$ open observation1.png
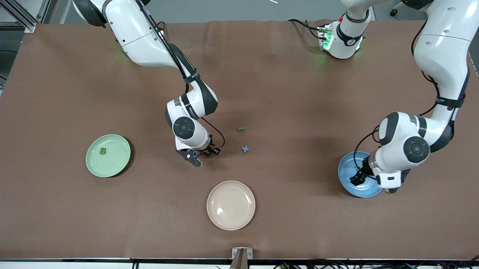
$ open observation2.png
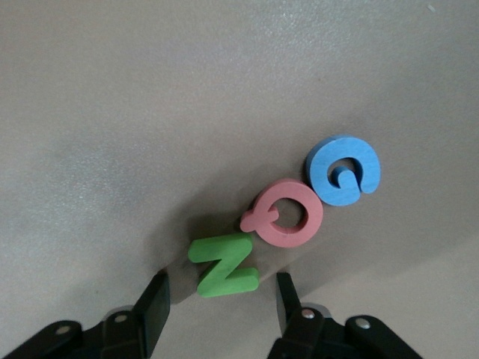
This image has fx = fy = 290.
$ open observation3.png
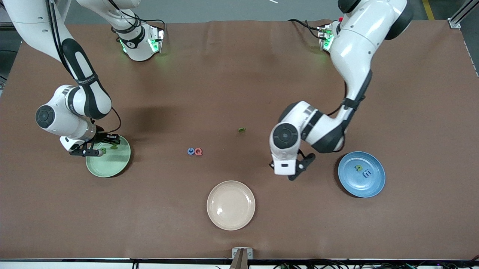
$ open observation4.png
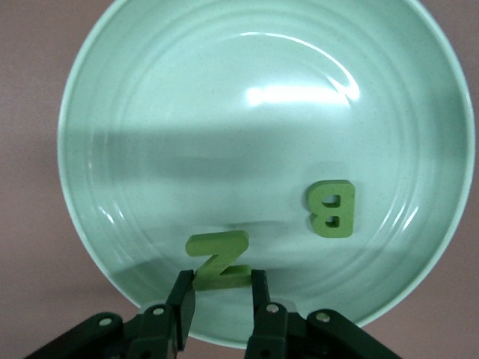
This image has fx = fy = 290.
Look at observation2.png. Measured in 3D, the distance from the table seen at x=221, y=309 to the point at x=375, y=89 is 0.136m.
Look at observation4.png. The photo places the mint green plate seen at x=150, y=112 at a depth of 0.158m.
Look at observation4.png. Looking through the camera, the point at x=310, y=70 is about 0.147m away.
